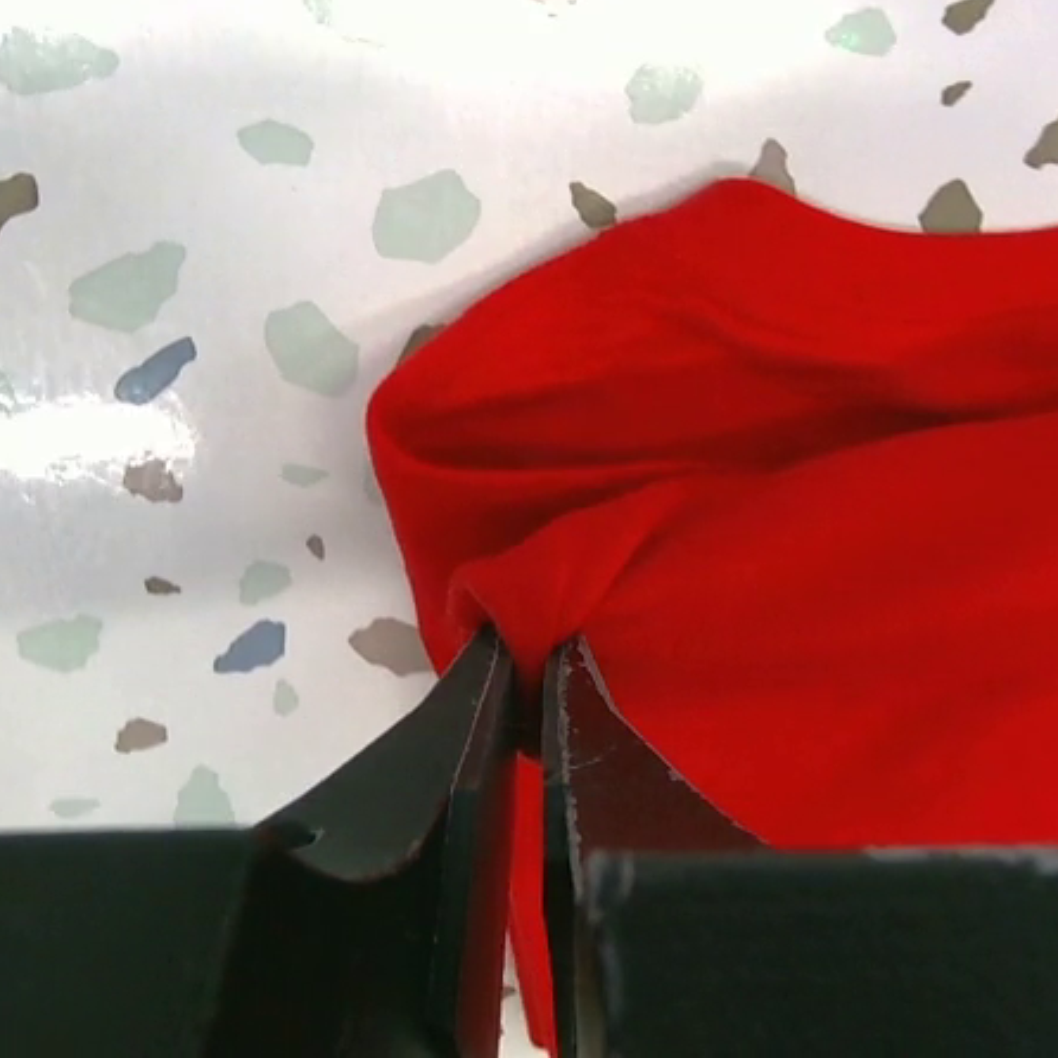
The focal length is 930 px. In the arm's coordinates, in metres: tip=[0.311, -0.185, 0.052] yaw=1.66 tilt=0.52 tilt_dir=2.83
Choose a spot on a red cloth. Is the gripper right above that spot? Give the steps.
Red cloth: at (928, 534)
Spot straight below the gripper: (500, 566)
Error right in the image ~ 0.081 m
Error up in the image ~ 0.006 m
Image right, in the arm's axes = (cos(yaw), sin(yaw)) = (cos(1.66), sin(1.66)) = (-0.089, 0.996)
Image up, in the arm's axes = (-sin(yaw), cos(yaw)) = (-0.996, -0.089)
Move = error right * image right + error up * image up = 0.081 * (-0.089, 0.996) + 0.006 * (-0.996, -0.089) = (-0.013, 0.080) m
New position = tip + move = (0.311, -0.185) + (-0.013, 0.080) = (0.298, -0.105) m
Length of the move = sqrt((-0.013)**2 + 0.080**2) = 0.081 m
Lined up (within 0.02 m)? 0.081 >= 0.02, so no
